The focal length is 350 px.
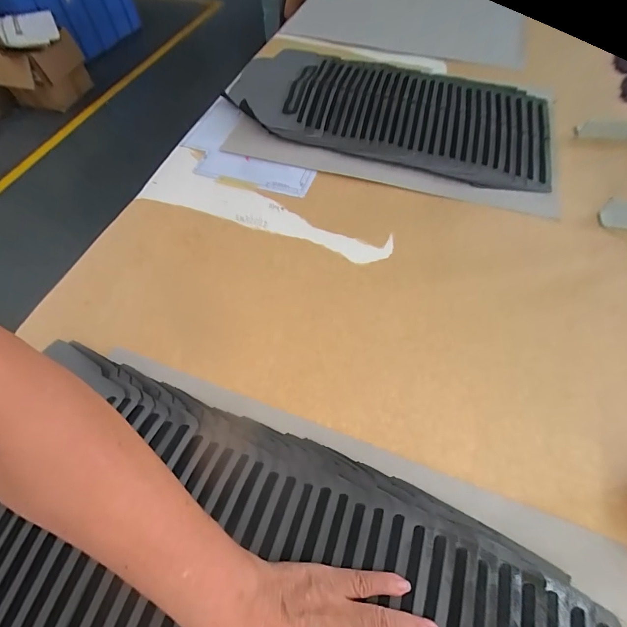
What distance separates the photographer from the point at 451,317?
0.430 meters

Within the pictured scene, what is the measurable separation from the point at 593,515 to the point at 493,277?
0.271 m

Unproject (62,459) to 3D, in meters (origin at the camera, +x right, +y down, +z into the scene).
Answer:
(-0.142, 0.083, 0.197)

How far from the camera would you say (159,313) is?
436mm

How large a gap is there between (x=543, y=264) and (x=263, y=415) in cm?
41.0

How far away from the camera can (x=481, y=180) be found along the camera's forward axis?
53.4 centimetres

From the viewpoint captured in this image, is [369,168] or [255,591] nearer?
[255,591]

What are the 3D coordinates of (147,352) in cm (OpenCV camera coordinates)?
(-19.5, 4.5, 40.6)

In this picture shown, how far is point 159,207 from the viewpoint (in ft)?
1.688

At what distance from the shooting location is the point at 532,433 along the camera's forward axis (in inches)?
13.99

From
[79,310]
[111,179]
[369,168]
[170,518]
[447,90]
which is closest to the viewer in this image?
[170,518]

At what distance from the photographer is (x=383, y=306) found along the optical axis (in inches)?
17.09

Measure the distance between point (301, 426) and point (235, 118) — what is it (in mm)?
537

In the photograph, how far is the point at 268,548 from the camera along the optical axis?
11.68 inches

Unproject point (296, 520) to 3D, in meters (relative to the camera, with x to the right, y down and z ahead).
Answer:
(-0.015, 0.186, 0.311)

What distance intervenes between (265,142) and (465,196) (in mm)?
334

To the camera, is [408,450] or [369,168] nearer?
[408,450]

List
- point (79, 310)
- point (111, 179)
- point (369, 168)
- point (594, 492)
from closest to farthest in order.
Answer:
point (594, 492)
point (79, 310)
point (369, 168)
point (111, 179)

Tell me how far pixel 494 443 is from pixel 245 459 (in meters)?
0.251

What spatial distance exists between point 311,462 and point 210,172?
469 millimetres

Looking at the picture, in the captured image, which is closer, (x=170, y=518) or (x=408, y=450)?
(x=170, y=518)

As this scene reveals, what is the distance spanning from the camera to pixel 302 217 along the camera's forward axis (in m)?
0.513

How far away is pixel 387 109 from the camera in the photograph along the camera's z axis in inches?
24.52
